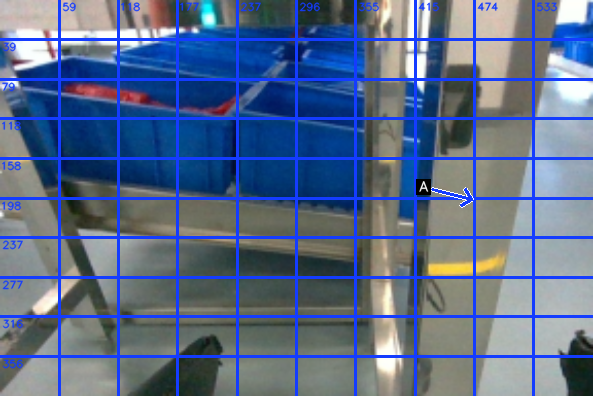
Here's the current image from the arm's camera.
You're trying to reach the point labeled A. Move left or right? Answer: Right
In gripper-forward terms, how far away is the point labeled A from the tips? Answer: 0.091 meters
